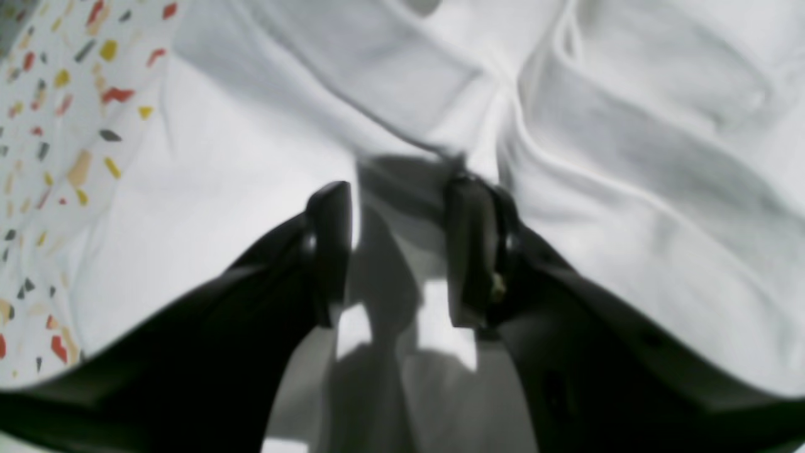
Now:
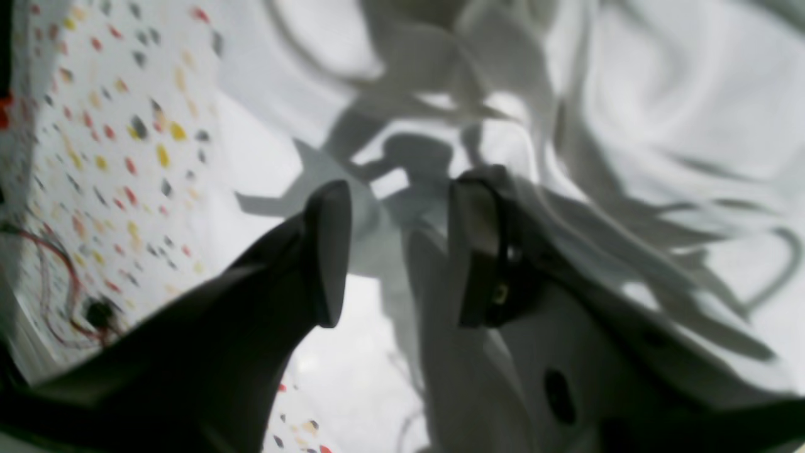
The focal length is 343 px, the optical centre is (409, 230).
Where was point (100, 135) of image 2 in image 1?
out of view
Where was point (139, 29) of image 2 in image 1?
out of view
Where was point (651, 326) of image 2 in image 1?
on the gripper
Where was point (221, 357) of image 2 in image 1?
on the gripper
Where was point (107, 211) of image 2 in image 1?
out of view
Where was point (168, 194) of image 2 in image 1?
out of view
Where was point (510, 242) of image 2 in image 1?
on the gripper
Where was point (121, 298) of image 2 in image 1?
out of view
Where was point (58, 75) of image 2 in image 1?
out of view
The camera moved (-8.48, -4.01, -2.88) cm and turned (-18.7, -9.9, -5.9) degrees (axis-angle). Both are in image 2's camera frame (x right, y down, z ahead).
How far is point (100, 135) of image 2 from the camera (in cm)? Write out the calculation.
In image 1: out of view, so can't triangulate
Estimated depth ≈ 22.5 cm
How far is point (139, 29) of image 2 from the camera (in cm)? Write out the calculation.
In image 1: out of view, so can't triangulate
Estimated depth ≈ 17.4 cm
